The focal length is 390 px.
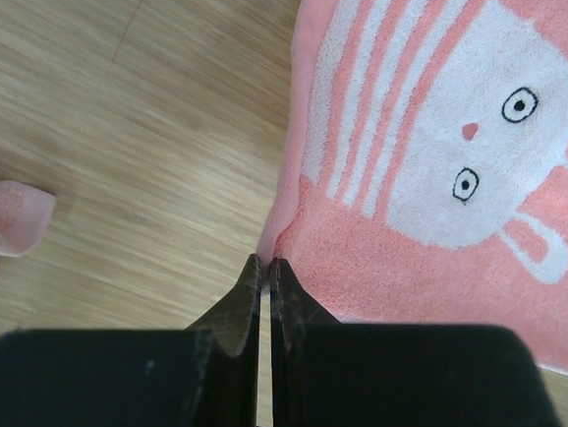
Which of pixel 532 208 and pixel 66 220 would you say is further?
pixel 532 208

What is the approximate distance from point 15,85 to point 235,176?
0.118 metres

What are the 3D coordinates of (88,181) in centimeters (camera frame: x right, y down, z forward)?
(-10.9, -1.8, 21.3)

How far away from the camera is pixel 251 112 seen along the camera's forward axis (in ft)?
0.679

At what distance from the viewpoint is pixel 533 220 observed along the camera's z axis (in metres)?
0.247

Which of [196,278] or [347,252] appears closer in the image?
[347,252]

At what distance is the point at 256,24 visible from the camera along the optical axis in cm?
18.7

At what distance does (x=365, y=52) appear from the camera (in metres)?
0.191

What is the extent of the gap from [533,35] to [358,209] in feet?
0.408

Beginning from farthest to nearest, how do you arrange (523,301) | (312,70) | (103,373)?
1. (523,301)
2. (312,70)
3. (103,373)

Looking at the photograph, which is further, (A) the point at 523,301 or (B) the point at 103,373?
(A) the point at 523,301

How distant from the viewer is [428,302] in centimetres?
24.5

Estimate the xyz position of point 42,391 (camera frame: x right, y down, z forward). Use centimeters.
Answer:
(-2.0, 1.4, 3.1)

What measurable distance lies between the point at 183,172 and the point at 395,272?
0.137m

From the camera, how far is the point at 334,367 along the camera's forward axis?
33 mm

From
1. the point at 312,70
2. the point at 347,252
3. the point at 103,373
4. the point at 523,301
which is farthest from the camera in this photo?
the point at 523,301

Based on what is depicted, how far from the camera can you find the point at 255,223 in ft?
0.788

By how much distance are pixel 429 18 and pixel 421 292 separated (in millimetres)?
155

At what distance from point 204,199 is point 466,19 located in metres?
0.166

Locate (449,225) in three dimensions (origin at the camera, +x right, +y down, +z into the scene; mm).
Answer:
(102, 8, 238)

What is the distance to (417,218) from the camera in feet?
0.756

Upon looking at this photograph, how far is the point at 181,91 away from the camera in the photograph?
19.7 centimetres

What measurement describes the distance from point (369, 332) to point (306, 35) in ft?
0.588
